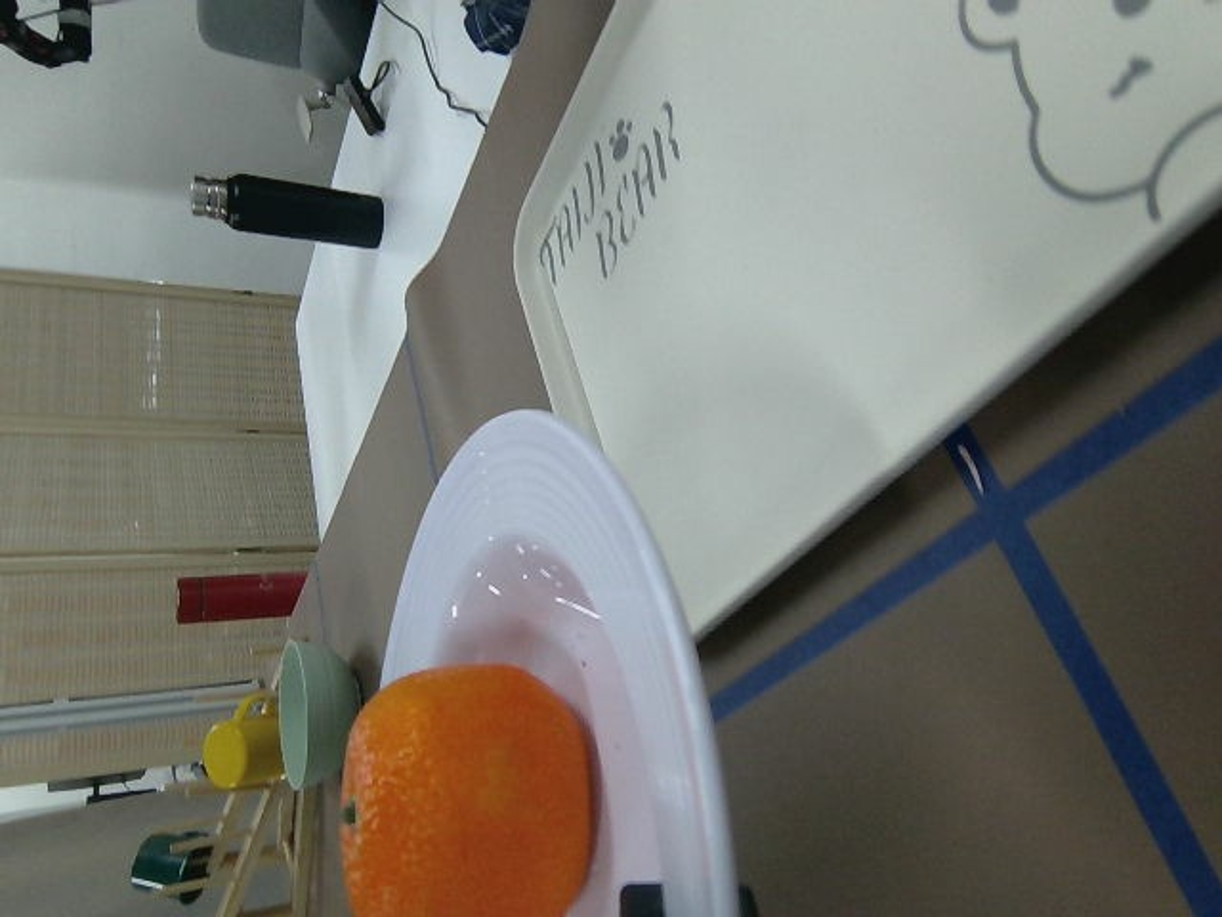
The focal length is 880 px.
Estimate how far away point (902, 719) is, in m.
0.276
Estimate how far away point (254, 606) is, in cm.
120.7
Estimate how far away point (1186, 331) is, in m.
0.205
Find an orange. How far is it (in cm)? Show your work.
Pixel: (468, 793)
Edges: (342, 790), (590, 790)
Size in the image = 590 - 342 = 248 px
Real size: about 5.8 cm
Depth = focal length * real size / size in the image = 880 * 5.8 / 248 = 20.6 cm
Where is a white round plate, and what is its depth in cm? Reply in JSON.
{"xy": [537, 572], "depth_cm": 21.5}
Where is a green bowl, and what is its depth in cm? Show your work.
Pixel: (319, 692)
Edges: (319, 646), (319, 780)
Size in the image = 780 - 646 = 134 px
Real size: about 11.7 cm
Depth = focal length * real size / size in the image = 880 * 11.7 / 134 = 76.8 cm
